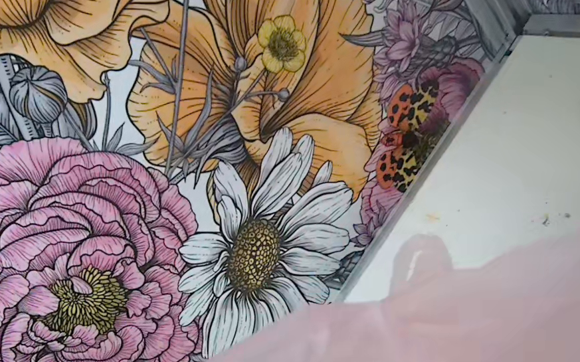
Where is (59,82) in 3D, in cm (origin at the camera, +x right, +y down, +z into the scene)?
(-23.4, -8.8, 47.0)

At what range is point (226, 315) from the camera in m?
0.63

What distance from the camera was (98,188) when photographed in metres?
0.51

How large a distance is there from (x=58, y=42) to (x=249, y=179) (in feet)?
0.81

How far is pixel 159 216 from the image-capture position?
54.7 centimetres

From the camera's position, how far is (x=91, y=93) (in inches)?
19.07

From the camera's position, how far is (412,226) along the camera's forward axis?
609 millimetres

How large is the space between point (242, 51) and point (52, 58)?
0.20 m

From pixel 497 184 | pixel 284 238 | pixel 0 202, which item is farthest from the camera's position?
pixel 284 238

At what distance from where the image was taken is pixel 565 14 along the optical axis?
0.62 metres

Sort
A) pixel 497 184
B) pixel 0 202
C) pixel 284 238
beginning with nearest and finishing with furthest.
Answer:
pixel 0 202
pixel 497 184
pixel 284 238

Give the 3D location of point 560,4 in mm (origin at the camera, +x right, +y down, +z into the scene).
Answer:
(341, -199, 631)

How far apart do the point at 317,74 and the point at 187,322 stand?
354 mm

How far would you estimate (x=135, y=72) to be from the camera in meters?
0.50

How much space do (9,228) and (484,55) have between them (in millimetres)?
669

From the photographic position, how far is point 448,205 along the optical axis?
58.2 centimetres

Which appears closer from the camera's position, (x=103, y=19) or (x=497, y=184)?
(x=103, y=19)

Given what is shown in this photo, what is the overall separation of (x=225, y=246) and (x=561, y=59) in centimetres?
46.2

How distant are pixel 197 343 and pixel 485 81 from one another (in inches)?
21.24

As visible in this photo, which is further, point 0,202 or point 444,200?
point 444,200

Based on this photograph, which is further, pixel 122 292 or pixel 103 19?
pixel 122 292

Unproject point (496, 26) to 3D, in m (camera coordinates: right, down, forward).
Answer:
(0.288, -0.192, 0.689)

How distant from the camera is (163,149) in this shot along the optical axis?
53.0cm
